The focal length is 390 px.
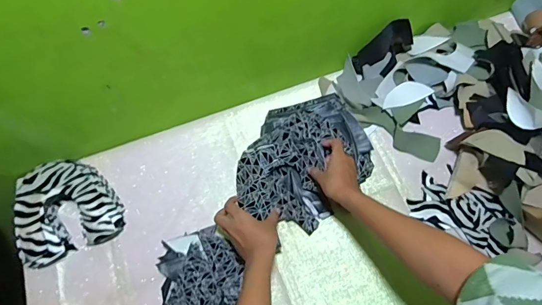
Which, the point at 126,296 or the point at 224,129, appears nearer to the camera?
the point at 126,296

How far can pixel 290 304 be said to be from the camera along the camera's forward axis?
670mm

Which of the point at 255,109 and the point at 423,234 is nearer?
the point at 423,234

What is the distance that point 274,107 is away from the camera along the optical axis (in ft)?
2.717

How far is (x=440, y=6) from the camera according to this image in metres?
0.786

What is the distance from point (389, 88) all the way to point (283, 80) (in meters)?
0.222

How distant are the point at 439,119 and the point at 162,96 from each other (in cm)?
54.1

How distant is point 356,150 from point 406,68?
7.99 inches

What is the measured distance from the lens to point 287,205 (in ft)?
2.326

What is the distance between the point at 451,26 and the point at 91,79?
71.1 centimetres

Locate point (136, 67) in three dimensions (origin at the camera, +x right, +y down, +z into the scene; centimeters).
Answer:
(-21.5, -13.8, 66.7)

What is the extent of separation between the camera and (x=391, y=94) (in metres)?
0.758

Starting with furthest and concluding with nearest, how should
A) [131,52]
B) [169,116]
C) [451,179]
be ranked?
1. [169,116]
2. [451,179]
3. [131,52]

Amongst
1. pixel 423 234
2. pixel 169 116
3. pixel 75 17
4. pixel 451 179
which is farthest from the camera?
pixel 169 116

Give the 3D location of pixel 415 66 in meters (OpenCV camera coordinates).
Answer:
(0.287, -0.170, 0.761)

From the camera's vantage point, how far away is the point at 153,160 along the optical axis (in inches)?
32.23

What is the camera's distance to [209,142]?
2.699ft

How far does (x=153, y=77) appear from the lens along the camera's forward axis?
0.694 meters

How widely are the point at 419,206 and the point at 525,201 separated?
6.91 inches

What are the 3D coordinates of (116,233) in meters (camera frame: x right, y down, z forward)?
(-0.276, 0.146, 0.734)

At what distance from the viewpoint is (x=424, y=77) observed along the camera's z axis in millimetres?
762

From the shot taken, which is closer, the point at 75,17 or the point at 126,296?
the point at 75,17

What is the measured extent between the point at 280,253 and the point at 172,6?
439 millimetres
